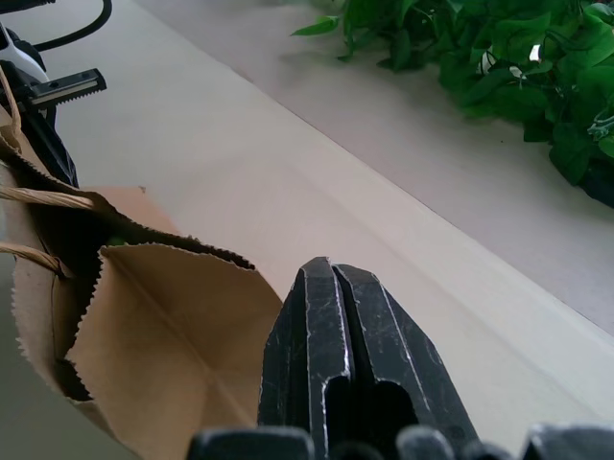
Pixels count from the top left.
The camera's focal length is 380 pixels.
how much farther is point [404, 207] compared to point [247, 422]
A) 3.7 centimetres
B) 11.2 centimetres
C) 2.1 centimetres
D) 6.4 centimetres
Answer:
B
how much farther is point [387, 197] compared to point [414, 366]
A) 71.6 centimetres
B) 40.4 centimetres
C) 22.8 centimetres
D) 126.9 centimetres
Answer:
C
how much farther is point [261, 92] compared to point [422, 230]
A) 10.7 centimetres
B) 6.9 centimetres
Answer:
A
